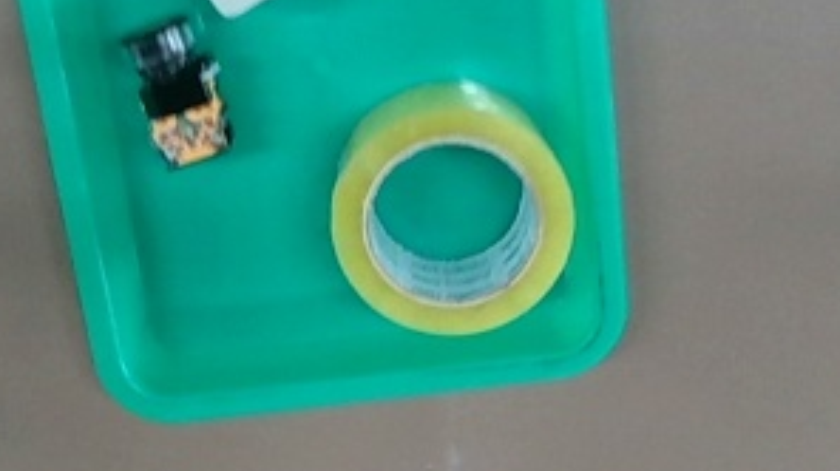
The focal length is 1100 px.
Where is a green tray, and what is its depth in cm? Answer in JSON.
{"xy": [222, 305], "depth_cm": 56.5}
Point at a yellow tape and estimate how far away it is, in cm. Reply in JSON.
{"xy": [461, 296], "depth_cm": 51.5}
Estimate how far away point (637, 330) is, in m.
0.56
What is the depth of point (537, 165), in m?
0.50
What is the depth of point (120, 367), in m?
0.55
